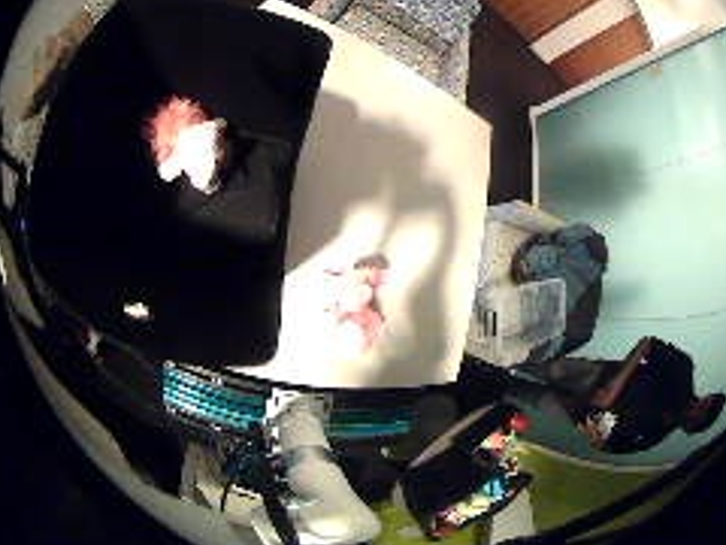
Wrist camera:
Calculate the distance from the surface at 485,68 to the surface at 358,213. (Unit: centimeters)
271.7 cm.
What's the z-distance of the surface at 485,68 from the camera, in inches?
61.9 in.
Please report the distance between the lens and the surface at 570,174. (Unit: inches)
59.2 in.
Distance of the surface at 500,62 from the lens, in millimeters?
1666 mm.
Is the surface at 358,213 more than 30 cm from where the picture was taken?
Yes.
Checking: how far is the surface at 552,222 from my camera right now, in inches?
40.0 in.
